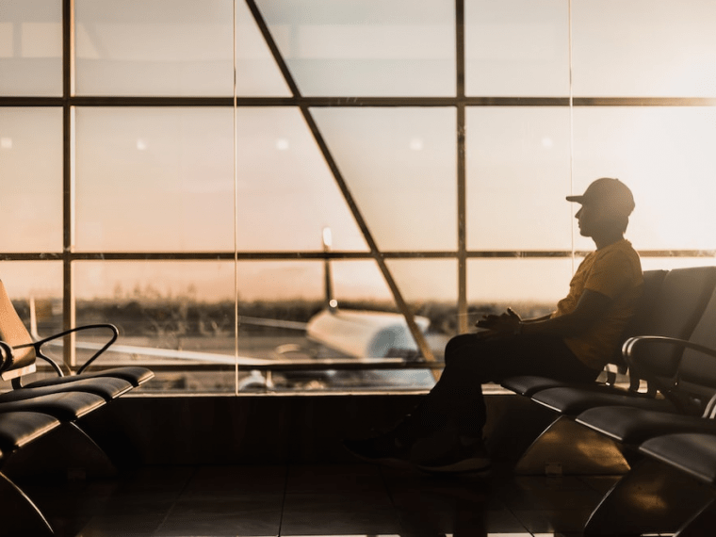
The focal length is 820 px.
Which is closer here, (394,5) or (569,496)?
(569,496)

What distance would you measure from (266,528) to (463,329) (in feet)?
6.52

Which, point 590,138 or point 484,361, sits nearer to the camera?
point 484,361

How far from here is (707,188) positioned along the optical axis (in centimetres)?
456

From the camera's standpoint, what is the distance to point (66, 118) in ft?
14.9

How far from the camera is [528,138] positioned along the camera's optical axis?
4.60m

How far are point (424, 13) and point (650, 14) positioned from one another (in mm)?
1270

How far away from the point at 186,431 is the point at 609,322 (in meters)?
2.15

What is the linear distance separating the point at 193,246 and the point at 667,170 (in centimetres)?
267

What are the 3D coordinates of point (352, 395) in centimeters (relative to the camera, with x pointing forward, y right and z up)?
(422, -3, -65)

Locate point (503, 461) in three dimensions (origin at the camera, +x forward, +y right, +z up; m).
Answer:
(4.12, 0.73, -0.97)

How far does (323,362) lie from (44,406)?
2041mm

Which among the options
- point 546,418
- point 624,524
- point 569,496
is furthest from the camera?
point 546,418

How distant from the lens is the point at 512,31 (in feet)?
15.1

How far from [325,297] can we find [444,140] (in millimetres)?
1104

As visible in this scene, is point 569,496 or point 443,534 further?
point 569,496

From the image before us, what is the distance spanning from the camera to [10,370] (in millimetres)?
3746

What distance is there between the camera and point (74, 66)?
14.9 feet

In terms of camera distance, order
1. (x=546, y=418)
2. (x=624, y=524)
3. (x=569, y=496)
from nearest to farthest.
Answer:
(x=624, y=524) < (x=569, y=496) < (x=546, y=418)

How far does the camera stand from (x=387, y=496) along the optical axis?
11.0 ft

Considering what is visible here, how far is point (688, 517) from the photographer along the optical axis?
9.73 ft

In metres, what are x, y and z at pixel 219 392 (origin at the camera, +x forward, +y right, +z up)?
(4.47, -0.76, -0.68)

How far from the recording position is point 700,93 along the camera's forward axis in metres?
4.59
